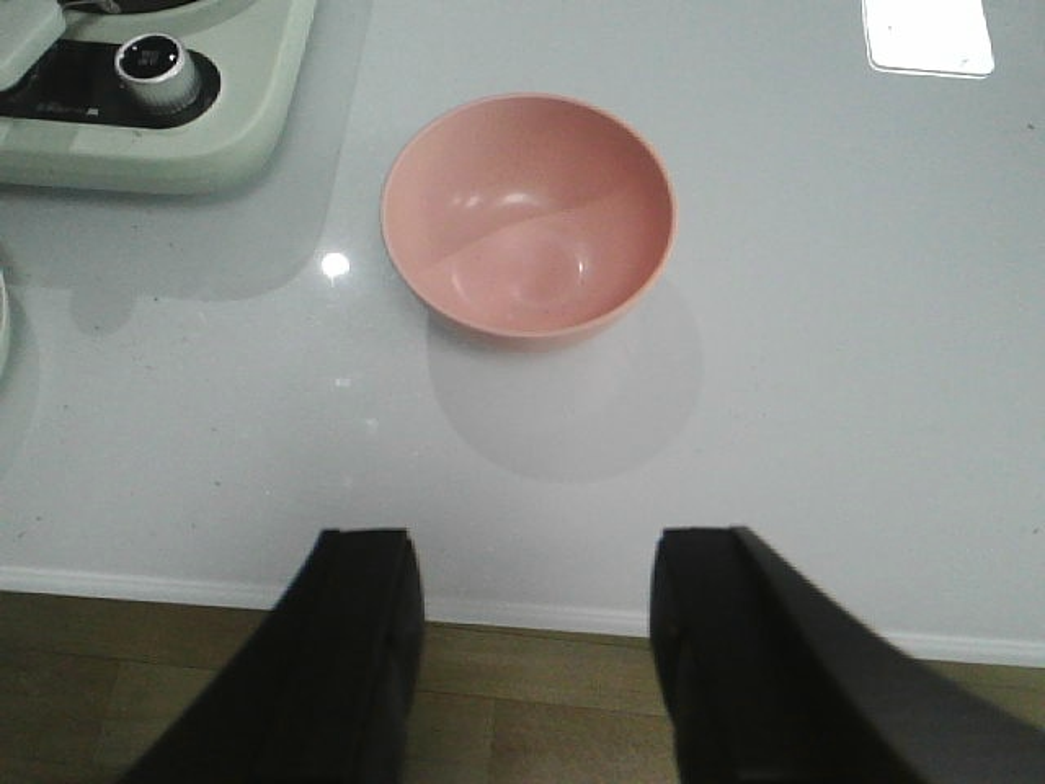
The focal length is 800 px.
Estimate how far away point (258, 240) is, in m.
0.428
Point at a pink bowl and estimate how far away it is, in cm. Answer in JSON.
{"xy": [528, 204], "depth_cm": 41.2}
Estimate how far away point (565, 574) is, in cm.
35.7
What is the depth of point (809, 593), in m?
0.091
